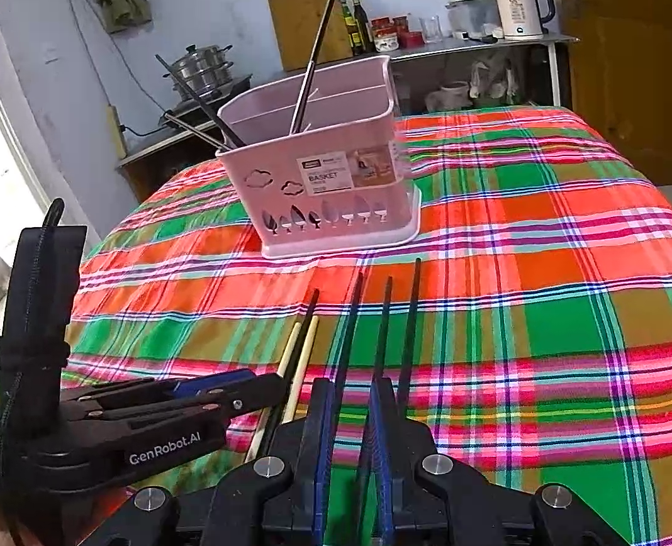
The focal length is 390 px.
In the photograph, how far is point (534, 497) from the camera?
6.1 centimetres

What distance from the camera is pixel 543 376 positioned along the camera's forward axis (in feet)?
0.589

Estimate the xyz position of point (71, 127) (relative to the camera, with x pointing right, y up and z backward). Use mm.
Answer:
(-1023, 575, -1165)

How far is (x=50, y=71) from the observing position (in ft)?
3.366

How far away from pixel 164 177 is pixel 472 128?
1494 millimetres

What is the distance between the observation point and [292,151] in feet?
0.930

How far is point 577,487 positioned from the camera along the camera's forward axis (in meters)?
0.128

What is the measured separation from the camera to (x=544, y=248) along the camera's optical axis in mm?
252

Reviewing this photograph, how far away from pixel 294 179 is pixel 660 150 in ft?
6.164

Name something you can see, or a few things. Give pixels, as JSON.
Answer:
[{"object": "yellow door", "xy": [635, 16]}]

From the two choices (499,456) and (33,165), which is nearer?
(499,456)

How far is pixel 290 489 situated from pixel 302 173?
0.256 metres

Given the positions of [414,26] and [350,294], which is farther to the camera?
[414,26]

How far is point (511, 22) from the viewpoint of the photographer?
103.0 centimetres

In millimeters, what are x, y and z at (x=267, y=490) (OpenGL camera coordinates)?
(-14, -44, -69)

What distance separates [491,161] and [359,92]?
16.6cm

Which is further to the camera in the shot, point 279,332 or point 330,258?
point 330,258

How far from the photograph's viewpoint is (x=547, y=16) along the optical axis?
3.190ft
